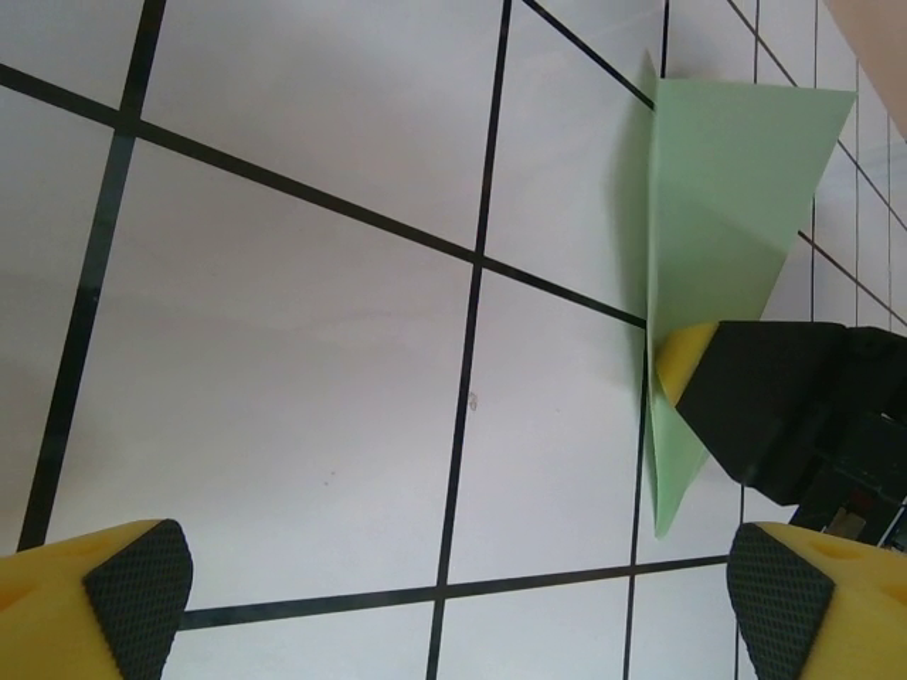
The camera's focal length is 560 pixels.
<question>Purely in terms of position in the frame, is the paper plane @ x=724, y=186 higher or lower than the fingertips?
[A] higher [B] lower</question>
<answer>A</answer>
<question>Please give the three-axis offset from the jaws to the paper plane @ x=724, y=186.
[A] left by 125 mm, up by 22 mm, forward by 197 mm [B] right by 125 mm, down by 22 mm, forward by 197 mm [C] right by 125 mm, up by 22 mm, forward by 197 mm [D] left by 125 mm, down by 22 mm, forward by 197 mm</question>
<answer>C</answer>
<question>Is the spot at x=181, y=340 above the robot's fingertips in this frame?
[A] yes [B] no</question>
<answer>A</answer>
